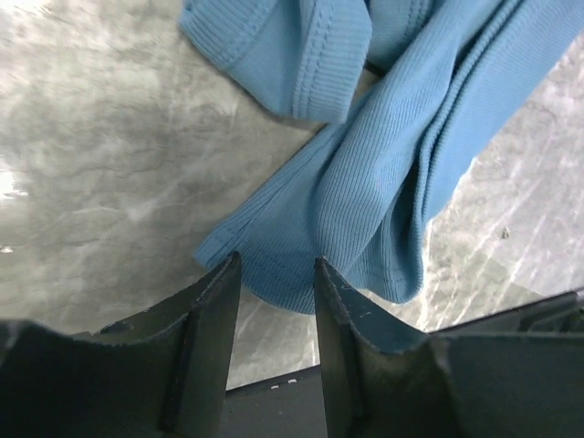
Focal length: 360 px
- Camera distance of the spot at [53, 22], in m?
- 0.10 m
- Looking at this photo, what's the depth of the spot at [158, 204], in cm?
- 13 cm
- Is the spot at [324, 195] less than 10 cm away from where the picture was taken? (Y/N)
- N
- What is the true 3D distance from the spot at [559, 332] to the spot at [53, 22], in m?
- 0.47 m
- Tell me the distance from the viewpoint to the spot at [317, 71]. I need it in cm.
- 11 cm
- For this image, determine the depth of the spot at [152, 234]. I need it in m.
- 0.13 m
